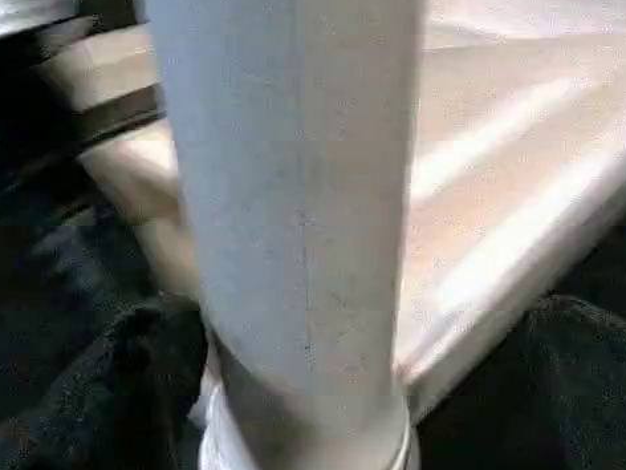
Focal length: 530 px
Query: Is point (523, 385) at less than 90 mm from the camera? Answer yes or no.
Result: No
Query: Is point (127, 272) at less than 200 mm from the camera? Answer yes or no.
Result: No
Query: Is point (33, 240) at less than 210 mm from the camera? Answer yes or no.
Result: No
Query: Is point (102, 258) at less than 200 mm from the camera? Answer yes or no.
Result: No
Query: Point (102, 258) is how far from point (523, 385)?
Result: 20.2 cm or so.
